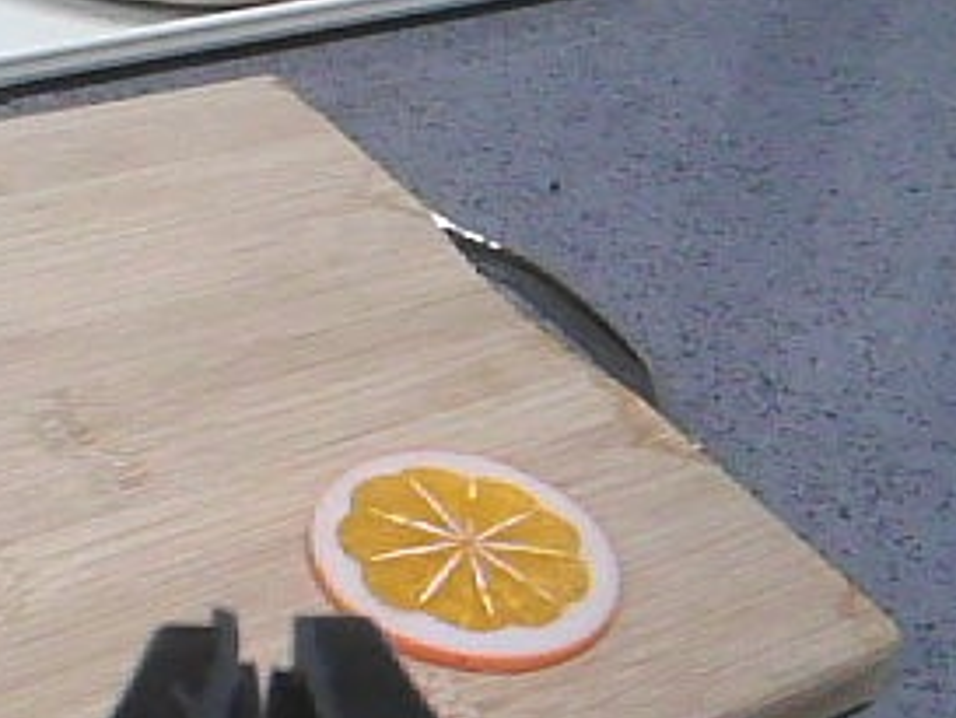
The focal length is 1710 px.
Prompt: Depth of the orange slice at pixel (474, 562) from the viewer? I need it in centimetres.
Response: 31.7 centimetres

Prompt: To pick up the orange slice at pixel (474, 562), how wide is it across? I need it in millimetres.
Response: 58 millimetres

